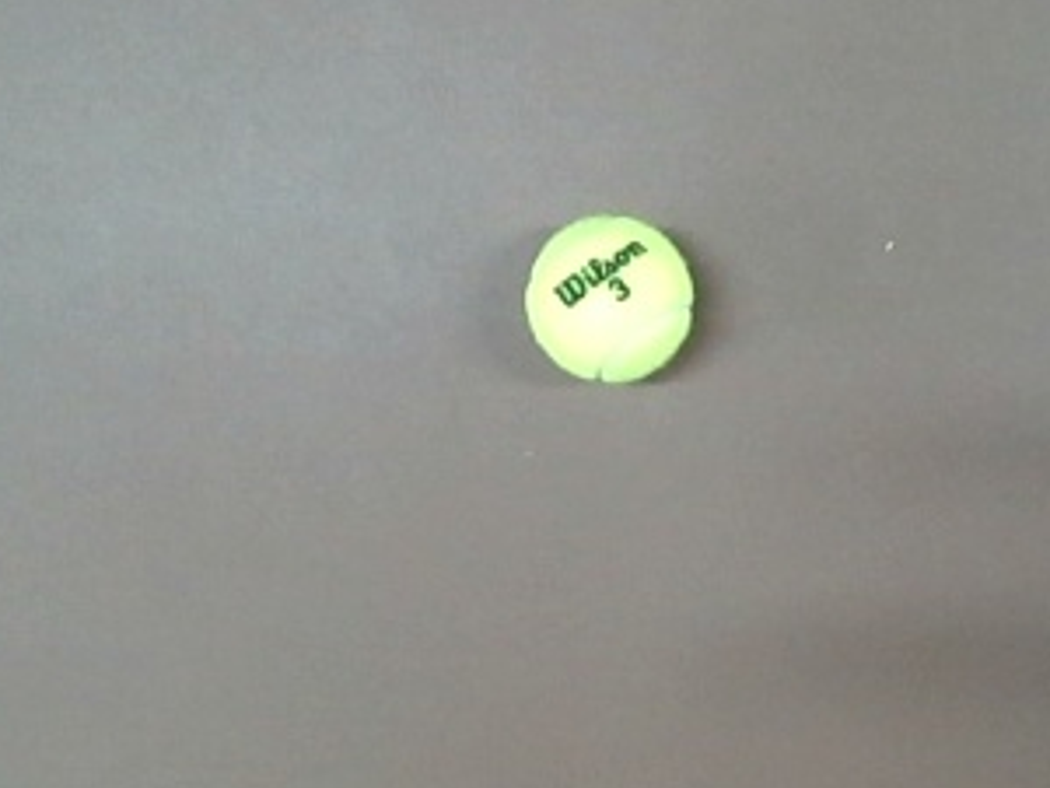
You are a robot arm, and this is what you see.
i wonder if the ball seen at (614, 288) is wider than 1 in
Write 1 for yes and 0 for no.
1
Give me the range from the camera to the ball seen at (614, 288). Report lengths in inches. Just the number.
21.2
